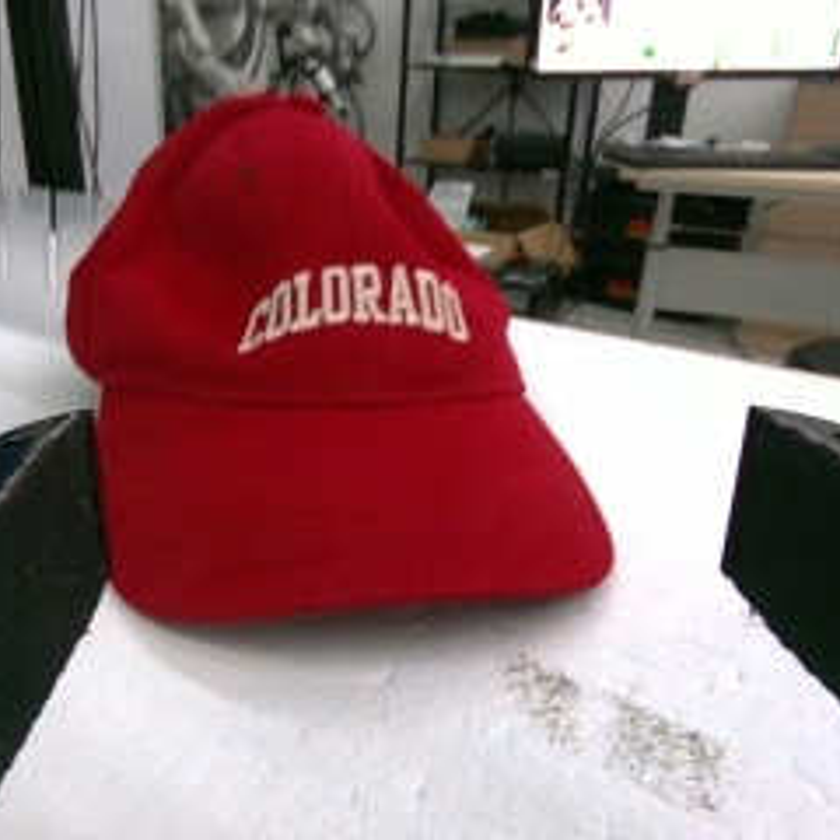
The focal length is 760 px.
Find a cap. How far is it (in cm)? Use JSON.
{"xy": [330, 383], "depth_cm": 23.4}
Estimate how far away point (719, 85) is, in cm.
268.6
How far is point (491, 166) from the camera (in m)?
3.09
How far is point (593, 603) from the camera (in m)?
0.21
